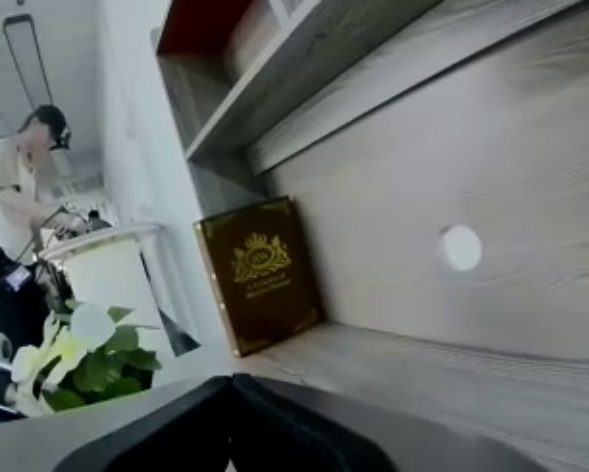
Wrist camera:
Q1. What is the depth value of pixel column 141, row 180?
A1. ~148.8 centimetres

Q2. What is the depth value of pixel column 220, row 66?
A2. ~49.8 centimetres

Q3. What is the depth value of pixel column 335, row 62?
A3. ~27.8 centimetres

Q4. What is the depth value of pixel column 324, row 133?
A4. ~36.8 centimetres

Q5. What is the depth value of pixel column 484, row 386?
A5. ~23.5 centimetres

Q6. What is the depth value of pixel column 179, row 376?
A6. ~39.7 centimetres

